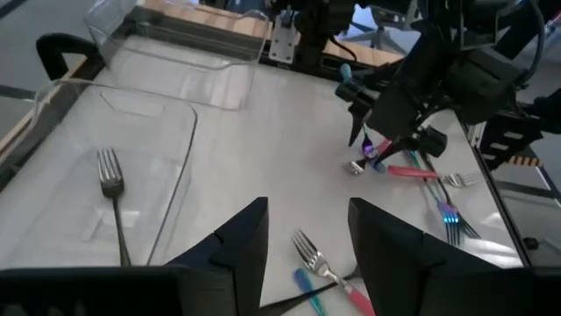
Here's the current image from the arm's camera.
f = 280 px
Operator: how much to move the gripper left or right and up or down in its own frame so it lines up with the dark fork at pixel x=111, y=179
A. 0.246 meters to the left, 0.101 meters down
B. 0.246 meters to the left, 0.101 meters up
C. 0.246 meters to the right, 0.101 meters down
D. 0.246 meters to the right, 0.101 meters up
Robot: A
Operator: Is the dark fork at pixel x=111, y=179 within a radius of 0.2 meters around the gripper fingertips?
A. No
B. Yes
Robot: A
